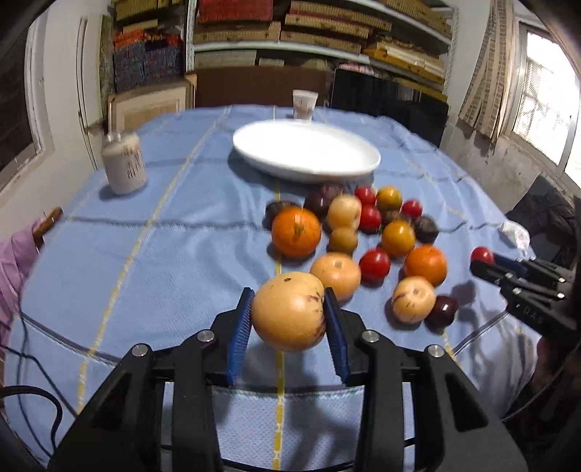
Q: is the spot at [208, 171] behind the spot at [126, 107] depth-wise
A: No
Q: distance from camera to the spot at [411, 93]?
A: Around 1146 mm
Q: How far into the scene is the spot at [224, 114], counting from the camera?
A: Around 579 mm
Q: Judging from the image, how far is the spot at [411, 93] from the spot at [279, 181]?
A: Around 1540 mm
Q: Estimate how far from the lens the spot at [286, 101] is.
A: Around 1227 mm
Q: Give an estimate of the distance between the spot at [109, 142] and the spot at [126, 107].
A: Around 1328 mm
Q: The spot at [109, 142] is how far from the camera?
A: Around 212 mm
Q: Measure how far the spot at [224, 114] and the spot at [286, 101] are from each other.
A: Around 842 mm
